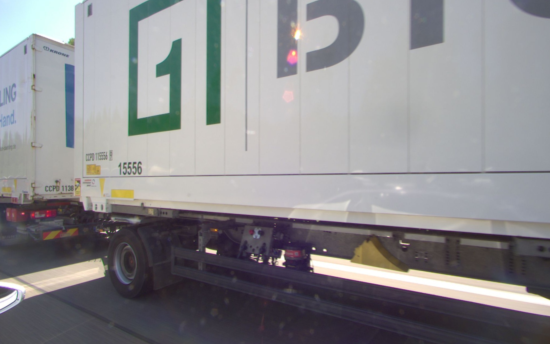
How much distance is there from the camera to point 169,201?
310 cm

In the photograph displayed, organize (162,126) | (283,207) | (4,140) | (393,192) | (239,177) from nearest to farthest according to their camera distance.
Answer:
(393,192)
(283,207)
(239,177)
(162,126)
(4,140)

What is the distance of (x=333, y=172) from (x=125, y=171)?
8.89 ft

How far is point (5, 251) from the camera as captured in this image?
6.06 meters

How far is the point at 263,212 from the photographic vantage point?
2.52 m

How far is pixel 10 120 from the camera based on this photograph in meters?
5.71

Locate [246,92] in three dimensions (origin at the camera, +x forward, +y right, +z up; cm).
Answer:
(260, -25, 69)

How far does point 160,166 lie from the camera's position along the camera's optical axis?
126 inches

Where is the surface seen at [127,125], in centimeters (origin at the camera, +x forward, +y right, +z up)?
(356, -183, 55)

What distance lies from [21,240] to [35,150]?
198cm

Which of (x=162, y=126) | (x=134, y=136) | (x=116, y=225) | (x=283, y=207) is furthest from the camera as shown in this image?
(x=116, y=225)

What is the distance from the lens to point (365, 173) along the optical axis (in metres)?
2.03

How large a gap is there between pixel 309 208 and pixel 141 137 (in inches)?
91.3

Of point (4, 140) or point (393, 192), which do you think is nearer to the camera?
point (393, 192)

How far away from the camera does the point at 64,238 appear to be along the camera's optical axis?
482 centimetres

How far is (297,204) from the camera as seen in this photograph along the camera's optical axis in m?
2.30

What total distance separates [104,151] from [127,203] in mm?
844

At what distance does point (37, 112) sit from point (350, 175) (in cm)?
565

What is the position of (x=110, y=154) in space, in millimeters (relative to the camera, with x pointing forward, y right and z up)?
(3741, -2158, 217)

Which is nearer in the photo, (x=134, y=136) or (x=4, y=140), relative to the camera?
(x=134, y=136)

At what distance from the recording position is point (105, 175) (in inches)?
150

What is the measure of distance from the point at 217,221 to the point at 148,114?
1.45 meters

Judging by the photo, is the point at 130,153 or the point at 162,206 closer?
the point at 162,206
